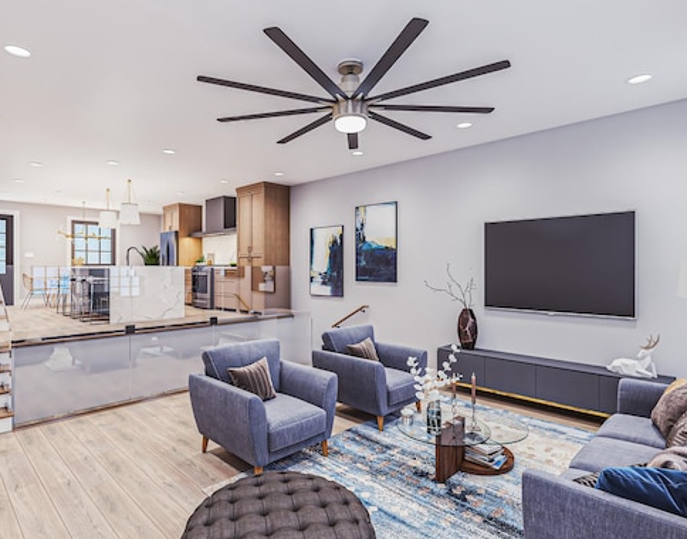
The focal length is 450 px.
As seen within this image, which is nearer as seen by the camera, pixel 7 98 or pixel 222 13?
pixel 222 13

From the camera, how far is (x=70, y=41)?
2.82 metres

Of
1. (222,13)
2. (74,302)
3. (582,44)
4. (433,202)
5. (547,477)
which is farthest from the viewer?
(433,202)

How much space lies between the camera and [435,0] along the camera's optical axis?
249cm

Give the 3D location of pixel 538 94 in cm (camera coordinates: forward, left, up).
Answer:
(383, -159, 142)

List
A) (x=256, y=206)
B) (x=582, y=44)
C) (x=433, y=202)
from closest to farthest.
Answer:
(x=582, y=44), (x=433, y=202), (x=256, y=206)

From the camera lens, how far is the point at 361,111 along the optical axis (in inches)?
119

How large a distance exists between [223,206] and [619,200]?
21.9ft

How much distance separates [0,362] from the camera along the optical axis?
4.10 meters

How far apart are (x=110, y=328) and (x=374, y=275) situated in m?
3.43

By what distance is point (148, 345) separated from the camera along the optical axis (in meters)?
4.73

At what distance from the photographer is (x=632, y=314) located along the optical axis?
166 inches

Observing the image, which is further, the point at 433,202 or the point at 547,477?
the point at 433,202

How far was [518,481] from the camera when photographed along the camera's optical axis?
300 cm

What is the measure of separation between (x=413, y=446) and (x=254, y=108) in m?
3.19

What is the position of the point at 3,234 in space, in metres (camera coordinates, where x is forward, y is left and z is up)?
(9.84, 7.74, 0.78)

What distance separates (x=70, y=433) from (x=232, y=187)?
5.02 metres

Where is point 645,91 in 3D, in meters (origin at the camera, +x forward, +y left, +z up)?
(3.83, -2.43, 1.43)

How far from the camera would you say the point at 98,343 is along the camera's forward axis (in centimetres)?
438

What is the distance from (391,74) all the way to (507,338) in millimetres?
3177

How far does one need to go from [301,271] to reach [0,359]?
169 inches

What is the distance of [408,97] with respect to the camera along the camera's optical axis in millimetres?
3914

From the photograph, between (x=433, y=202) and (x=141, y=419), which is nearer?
(x=141, y=419)
